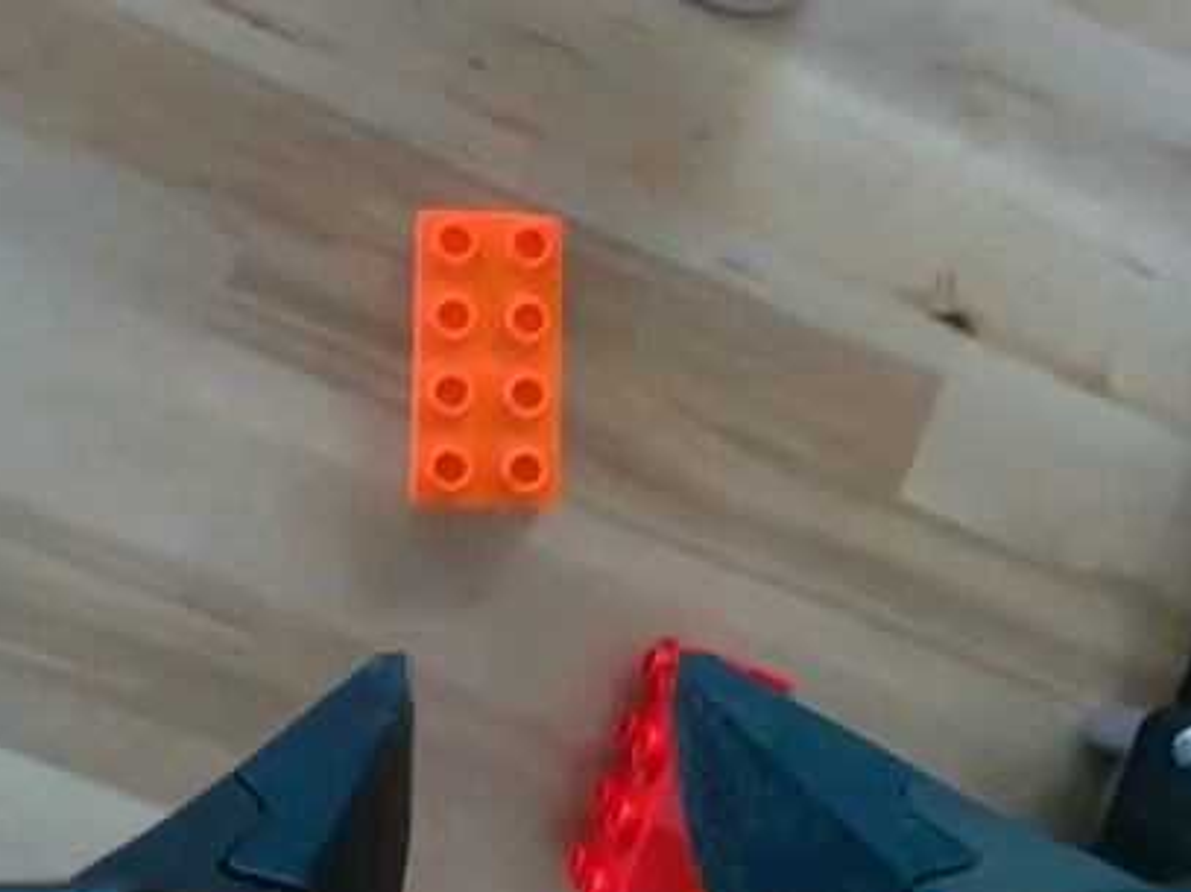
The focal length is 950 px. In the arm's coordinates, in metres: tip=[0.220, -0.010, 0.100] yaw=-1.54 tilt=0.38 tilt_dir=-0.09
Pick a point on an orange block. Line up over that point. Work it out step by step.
Orange block: at (487, 267)
Going straight down, the gripper lands at: (484, 614)
Gap right in the picture ≈ -0.001 m
Gap up in the picture ≈ 0.076 m
Picture right, in the arm's axes = (cos(yaw), sin(yaw)) = (cos(-1.54), sin(-1.54)) = (0.031, -1.000)
Picture up, in the arm's axes = (-sin(yaw), cos(yaw)) = (1.000, 0.031)
Move = gap right × picture right + gap up × picture up = -0.001 × (0.031, -1.000) + 0.076 × (1.000, 0.031) = (0.076, 0.003) m
Goal = tip + move = (0.220, -0.010) + (0.076, 0.003) = (0.296, -0.007) m
Distance to move = √(0.076² + 0.003²) = 0.076 m
Already lined up (within 0.02 m)? 0.076 ≥ 0.02, so no
